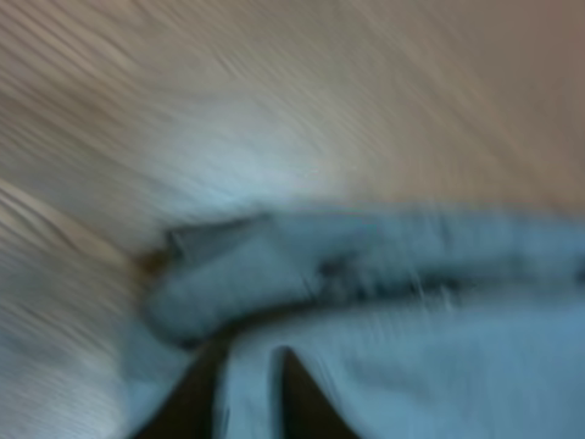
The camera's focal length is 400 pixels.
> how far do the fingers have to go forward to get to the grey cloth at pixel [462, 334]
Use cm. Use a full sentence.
Counting only the direction the gripper points, the grey cloth at pixel [462, 334] is ahead of the jaw tips by 17.1 centimeters.
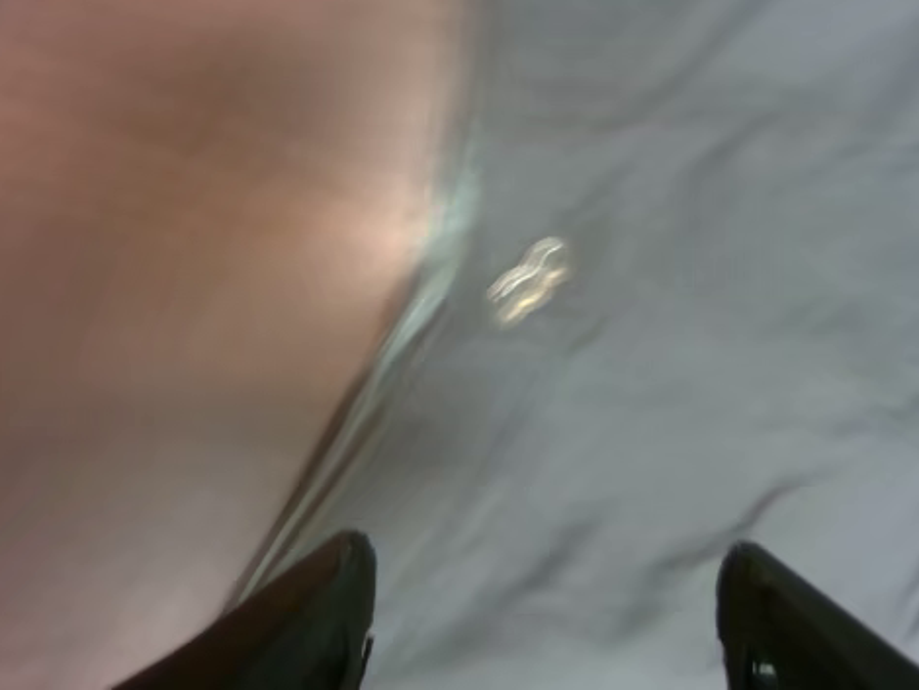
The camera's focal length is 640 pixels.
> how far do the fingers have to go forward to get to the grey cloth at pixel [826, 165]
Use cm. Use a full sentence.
Counting only the direction the gripper points, the grey cloth at pixel [826, 165] is ahead of the jaw tips by 16.0 centimeters.
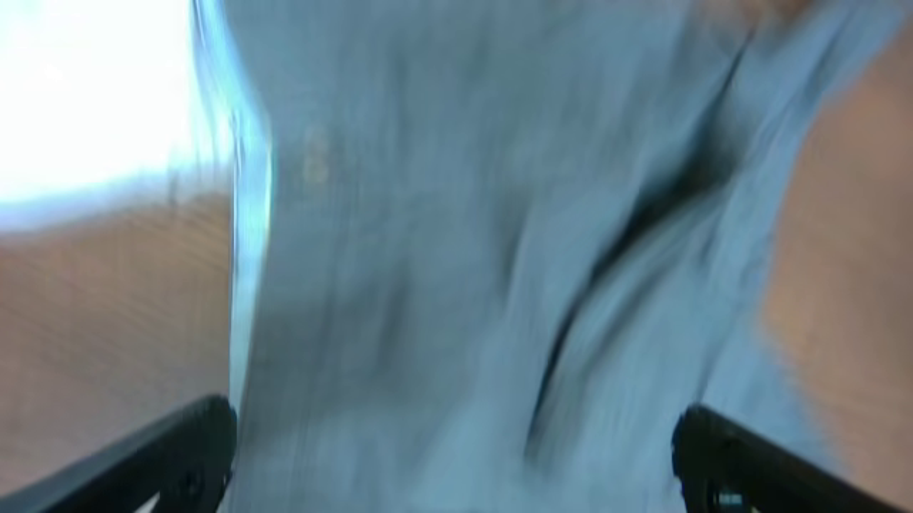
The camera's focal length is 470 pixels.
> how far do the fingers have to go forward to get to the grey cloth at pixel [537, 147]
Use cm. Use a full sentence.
Counting only the direction the gripper points, the grey cloth at pixel [537, 147] is ahead of the jaw tips by 24.8 centimeters.
